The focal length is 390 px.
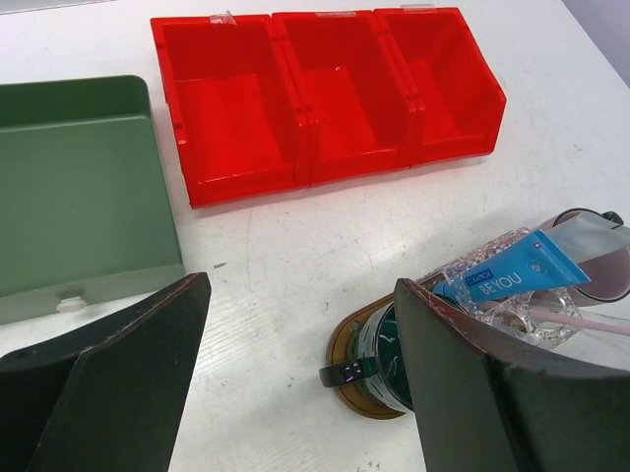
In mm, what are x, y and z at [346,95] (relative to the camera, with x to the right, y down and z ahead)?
(42, -180, 480)

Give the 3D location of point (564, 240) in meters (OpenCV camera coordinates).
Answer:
(0.172, 0.000, 0.262)

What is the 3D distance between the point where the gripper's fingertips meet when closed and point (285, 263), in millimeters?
247

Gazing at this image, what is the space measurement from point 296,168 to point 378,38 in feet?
0.59

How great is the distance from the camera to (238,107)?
43.9cm

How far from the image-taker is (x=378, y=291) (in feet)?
1.34

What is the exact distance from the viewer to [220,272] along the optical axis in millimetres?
377

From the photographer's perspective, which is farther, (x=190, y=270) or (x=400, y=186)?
(x=400, y=186)

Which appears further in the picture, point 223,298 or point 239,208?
point 239,208

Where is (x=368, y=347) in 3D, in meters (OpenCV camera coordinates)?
(0.041, 0.078, 0.283)

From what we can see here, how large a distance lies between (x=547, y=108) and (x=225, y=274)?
0.52 meters

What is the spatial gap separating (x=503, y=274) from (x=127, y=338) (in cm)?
27.4

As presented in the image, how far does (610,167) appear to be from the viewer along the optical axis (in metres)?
0.55

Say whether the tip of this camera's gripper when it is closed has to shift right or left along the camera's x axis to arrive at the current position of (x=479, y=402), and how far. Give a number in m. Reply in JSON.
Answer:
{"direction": "right", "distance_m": 0.036}

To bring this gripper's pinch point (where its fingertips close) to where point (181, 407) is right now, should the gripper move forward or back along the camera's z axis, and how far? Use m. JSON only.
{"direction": "back", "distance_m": 0.027}

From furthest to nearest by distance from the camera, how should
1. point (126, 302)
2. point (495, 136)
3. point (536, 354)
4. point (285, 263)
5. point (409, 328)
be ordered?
point (495, 136) > point (285, 263) > point (126, 302) > point (409, 328) > point (536, 354)

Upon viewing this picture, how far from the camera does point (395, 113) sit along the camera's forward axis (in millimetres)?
419

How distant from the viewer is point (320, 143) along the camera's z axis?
1.231ft

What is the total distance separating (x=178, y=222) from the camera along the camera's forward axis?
38.5cm

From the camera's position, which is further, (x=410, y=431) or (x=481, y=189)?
(x=481, y=189)

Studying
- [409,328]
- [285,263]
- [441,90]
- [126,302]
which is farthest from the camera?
[441,90]

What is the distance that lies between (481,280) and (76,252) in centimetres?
35.6

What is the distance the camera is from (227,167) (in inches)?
16.21

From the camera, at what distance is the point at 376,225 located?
43.3 cm

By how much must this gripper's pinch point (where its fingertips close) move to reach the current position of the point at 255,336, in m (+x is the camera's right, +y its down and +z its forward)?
(-0.049, 0.074, 0.215)

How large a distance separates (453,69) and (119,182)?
0.42m

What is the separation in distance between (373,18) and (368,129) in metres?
0.12
